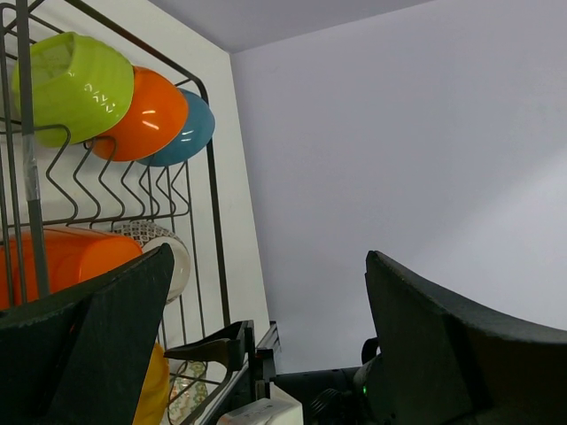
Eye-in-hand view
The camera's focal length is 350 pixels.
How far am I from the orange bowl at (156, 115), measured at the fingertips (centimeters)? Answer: About 26.1 cm from the orange bowl at (156, 115).
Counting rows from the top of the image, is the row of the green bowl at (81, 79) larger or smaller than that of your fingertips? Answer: The row number is smaller for the green bowl at (81, 79).
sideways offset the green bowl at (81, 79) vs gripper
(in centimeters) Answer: Should be 16.1 cm to the left.
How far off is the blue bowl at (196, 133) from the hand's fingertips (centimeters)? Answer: Estimated at 30.5 cm.
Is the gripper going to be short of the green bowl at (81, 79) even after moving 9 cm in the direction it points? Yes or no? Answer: Yes
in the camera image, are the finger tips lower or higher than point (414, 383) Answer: The finger tips are higher in the camera image.
